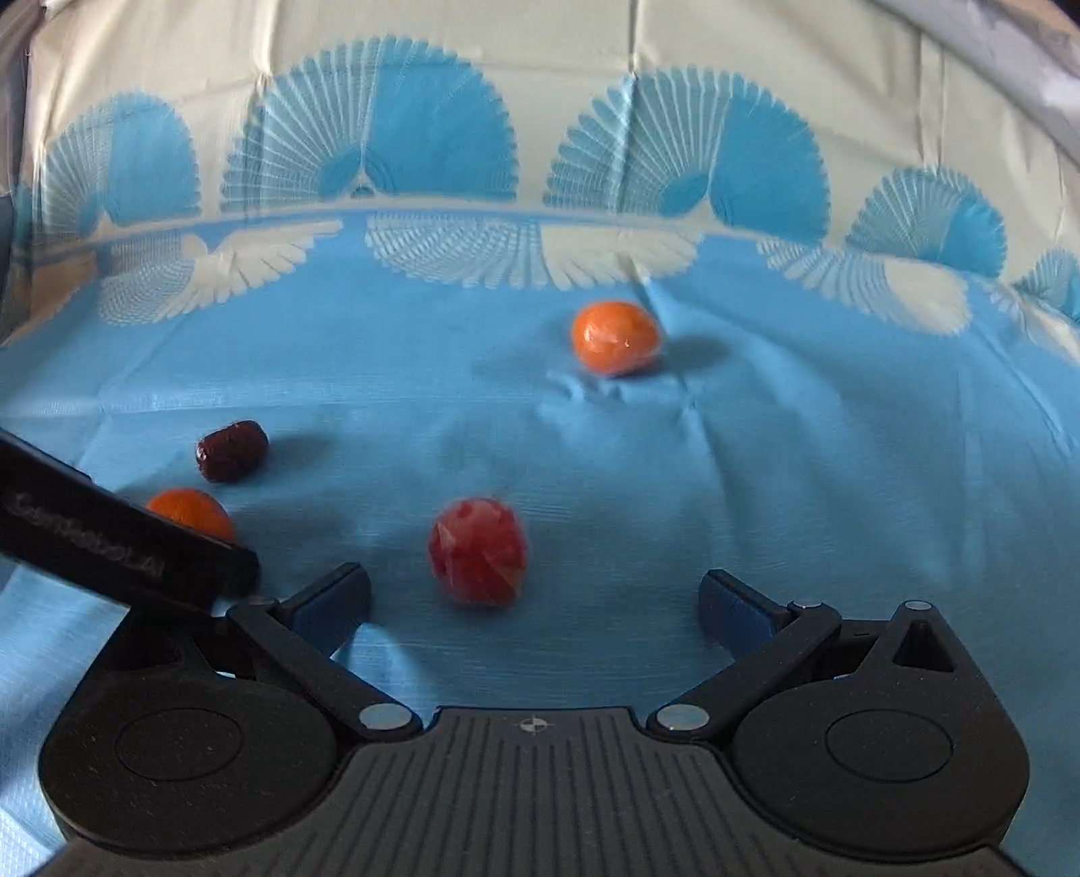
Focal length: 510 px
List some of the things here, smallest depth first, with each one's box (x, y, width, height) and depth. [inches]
- red round candy: [429, 498, 99, 108], 5.0 in
- orange fruit: [146, 488, 91, 54], 5.0 in
- dark brown date: [195, 420, 74, 63], 6.5 in
- orange fruit: [571, 301, 91, 75], 8.0 in

